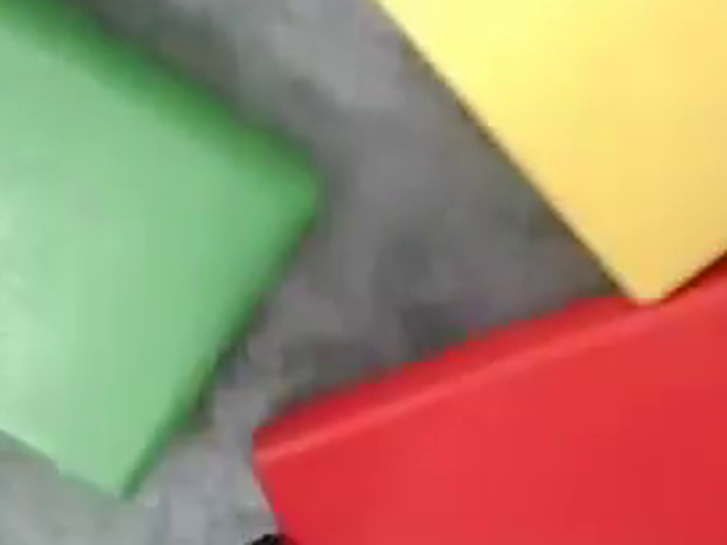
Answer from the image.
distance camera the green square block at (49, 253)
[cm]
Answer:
around 11 cm
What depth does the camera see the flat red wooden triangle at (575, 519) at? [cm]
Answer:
around 12 cm
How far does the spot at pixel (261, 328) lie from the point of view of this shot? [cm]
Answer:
around 12 cm
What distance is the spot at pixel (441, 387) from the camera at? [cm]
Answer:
around 11 cm
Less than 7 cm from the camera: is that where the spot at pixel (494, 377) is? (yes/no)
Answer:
no
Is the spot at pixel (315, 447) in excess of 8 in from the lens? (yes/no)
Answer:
no
